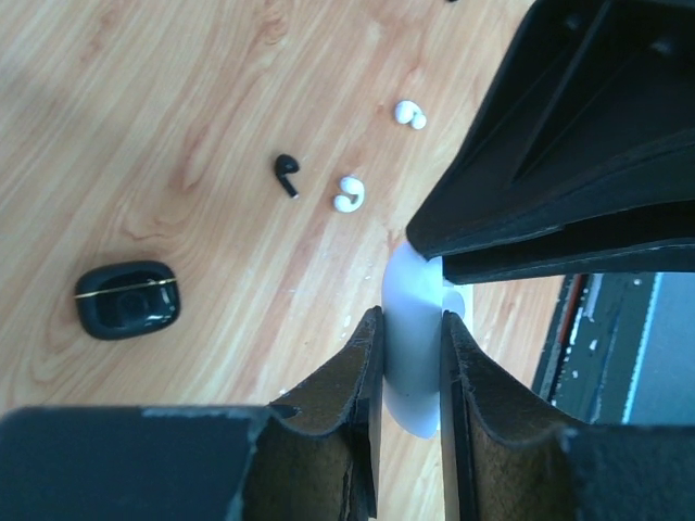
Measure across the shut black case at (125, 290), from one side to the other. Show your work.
Actual span ≈ 4.4 cm
Edges: (120, 263), (135, 336)
Apparent span = √((135 − 120)² + (336 − 263)²) = 75 px
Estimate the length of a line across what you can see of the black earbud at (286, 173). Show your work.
Actual span ≈ 2.7 cm
Edges: (286, 154), (286, 192)
Apparent span = 192 − 154 = 38 px
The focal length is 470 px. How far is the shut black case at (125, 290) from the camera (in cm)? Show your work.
Depth = focal length × actual span ÷ apparent span = 470 × 4.4 ÷ 75 = 27.6 cm
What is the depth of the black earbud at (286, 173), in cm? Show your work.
Depth = focal length × actual span ÷ apparent span = 470 × 2.7 ÷ 38 = 33.4 cm
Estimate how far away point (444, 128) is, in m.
0.429
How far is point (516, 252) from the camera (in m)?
0.132
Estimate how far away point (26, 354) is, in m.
0.261
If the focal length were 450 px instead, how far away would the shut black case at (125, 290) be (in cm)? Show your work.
Depth = focal length × actual span ÷ apparent span = 450 × 4.4 ÷ 75 = 26.4 cm
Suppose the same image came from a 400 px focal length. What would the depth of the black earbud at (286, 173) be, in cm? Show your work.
Depth = focal length × actual span ÷ apparent span = 400 × 2.7 ÷ 38 = 28.4 cm
